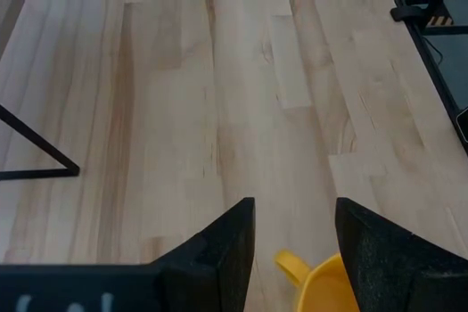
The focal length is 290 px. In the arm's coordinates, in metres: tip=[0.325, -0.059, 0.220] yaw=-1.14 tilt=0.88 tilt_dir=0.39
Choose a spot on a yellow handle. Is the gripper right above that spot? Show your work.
Yellow handle: at (296, 270)
Going straight down, the gripper lands at: (273, 288)
Gap right in the picture ≈ 0.015 m
Gap up in the picture ≈ 0.004 m
Picture right, in the arm's axes = (cos(yaw), sin(yaw)) = (cos(-1.14), sin(-1.14)) = (0.418, -0.909)
Picture up, in the arm's axes = (-sin(yaw), cos(yaw)) = (0.909, 0.418)
Move = gap right × picture right + gap up × picture up = 0.015 × (0.418, -0.909) + 0.004 × (0.909, 0.418) = (0.010, -0.012) m
Target = tip + move = (0.325, -0.059) + (0.010, -0.012) = (0.335, -0.071) m
Length of the move = √(0.010² + (-0.012)²) = 0.016 m
Lined up (within 0.02 m)? 0.016 < 0.02, so yes
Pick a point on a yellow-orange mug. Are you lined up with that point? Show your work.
Yellow-orange mug: at (326, 303)
Going straight down, the gripper lands at: (273, 288)
Gap right in the picture ≈ 0.055 m
Gap up in the picture ≈ -0.015 m
Picture right, in the arm's axes = (cos(yaw), sin(yaw)) = (cos(-1.14), sin(-1.14)) = (0.418, -0.909)
Picture up, in the arm's axes = (-sin(yaw), cos(yaw)) = (0.909, 0.418)
Move = gap right × picture right + gap up × picture up = 0.055 × (0.418, -0.909) + (-0.015) × (0.909, 0.418) = (0.009, -0.056) m
Target = tip + move = (0.325, -0.059) + (0.009, -0.056) = (0.334, -0.115) m
Length of the move = √(0.009² + (-0.056)²) = 0.057 m
Lined up (within 0.02 m)? 0.057 ≥ 0.02, so no
